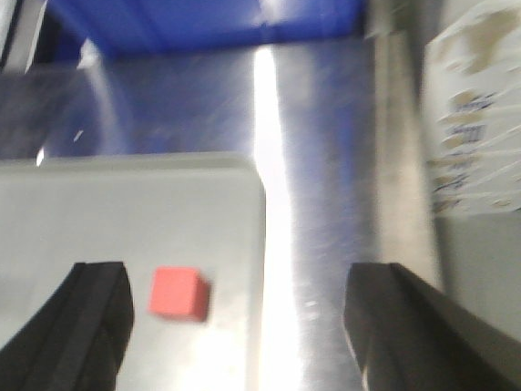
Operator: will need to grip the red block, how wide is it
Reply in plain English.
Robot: In reality, the red block is 4.8cm wide.
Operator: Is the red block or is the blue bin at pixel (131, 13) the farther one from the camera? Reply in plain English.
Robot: In this photo, of the red block and the blue bin at pixel (131, 13), the more distant one is the blue bin.
